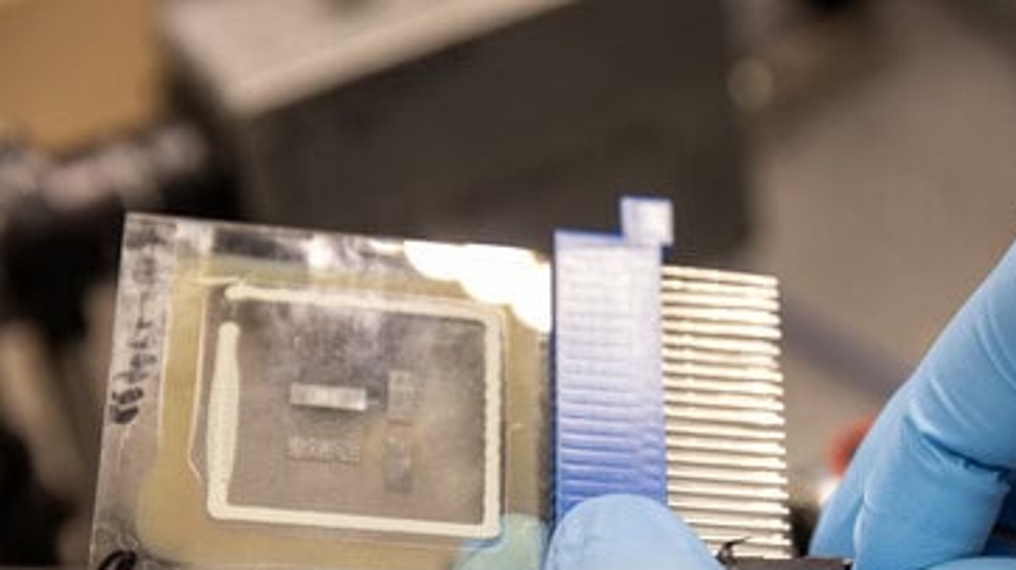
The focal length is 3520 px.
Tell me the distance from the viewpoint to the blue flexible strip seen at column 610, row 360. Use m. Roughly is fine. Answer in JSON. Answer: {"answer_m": 0.42}
